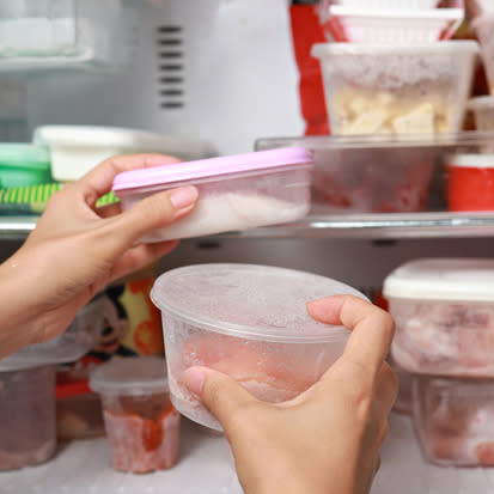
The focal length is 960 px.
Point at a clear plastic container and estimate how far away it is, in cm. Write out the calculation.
Position in the image: (247, 330)
Opposite edges: (165, 328), (347, 333)
Span in the image = sqrt((347 - 165)**2 + (333 - 328)**2) = 182 px
True span ~ 10.2 cm
Depth = focal length * true span / span in the image = 960 * 10.2 / 182 = 53.8 cm
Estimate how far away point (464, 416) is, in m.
0.728
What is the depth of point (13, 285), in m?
0.597
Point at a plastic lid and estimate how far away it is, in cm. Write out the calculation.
Position in the image: (249, 302)
Opposite edges: (153, 290), (364, 297)
Span in the image = sqrt((364 - 153)**2 + (297 - 290)**2) = 211 px
True span ~ 12.4 cm
Depth = focal length * true span / span in the image = 960 * 12.4 / 211 = 56.4 cm
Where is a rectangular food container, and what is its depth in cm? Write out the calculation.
Position in the image: (227, 190)
Opposite edges: (117, 195), (309, 183)
Span in the image = sqrt((309 - 117)**2 + (195 - 183)**2) = 192 px
True span ~ 12.6 cm
Depth = focal length * true span / span in the image = 960 * 12.6 / 192 = 63.0 cm
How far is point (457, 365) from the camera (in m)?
0.700
